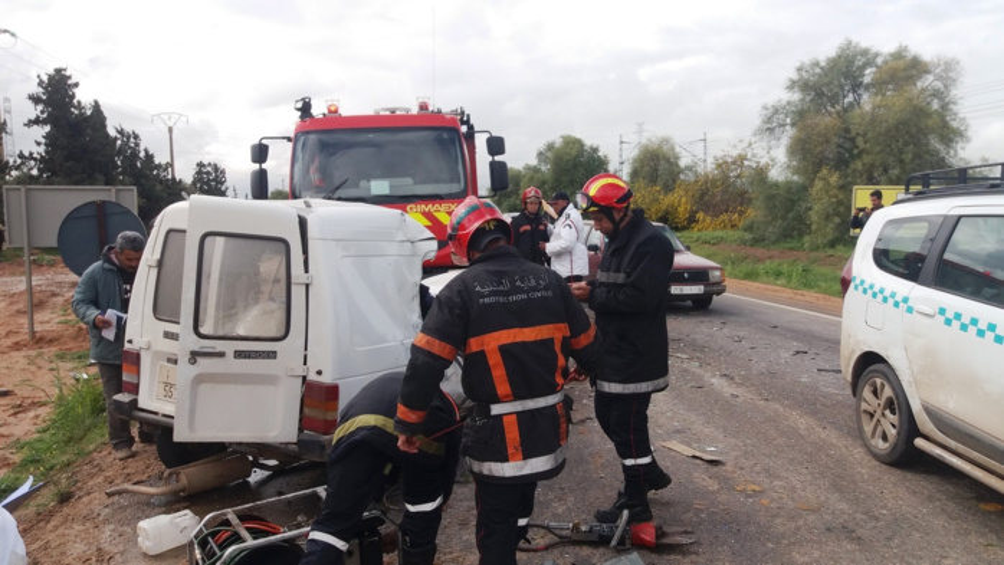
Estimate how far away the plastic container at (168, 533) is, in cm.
427.0
